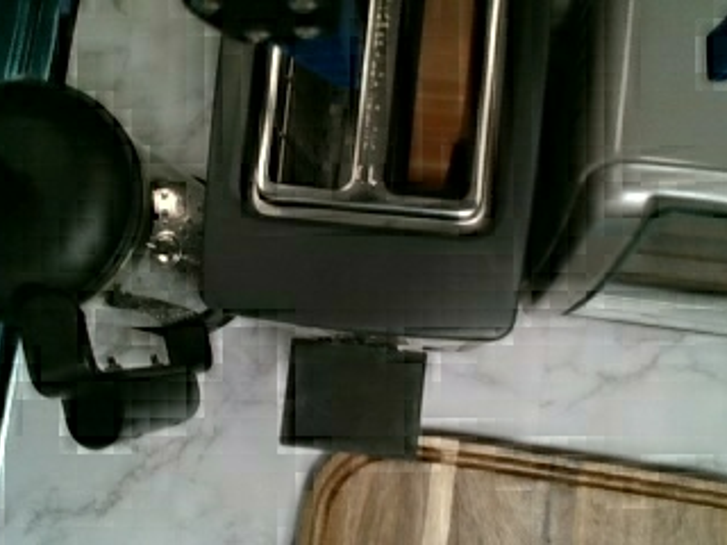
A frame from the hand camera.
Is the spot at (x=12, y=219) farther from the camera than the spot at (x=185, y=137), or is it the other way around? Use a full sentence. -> Of the spot at (x=12, y=219) and the spot at (x=185, y=137), the one sitting further away is the spot at (x=185, y=137).
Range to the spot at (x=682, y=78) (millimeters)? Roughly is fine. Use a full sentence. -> Measured from the camera, the spot at (x=682, y=78) is 248 mm away.
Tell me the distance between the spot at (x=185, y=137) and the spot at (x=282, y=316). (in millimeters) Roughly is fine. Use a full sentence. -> Taking depth into account, the spot at (x=185, y=137) and the spot at (x=282, y=316) are 247 mm apart.
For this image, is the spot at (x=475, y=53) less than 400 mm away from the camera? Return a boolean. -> true
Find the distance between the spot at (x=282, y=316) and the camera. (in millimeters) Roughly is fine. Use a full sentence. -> The depth of the spot at (x=282, y=316) is 281 mm.
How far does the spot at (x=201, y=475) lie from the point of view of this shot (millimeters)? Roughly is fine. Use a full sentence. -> The spot at (x=201, y=475) is at a depth of 461 mm.
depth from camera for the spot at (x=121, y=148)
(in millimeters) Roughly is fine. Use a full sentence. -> The z-distance from the camera to the spot at (x=121, y=148) is 286 mm.
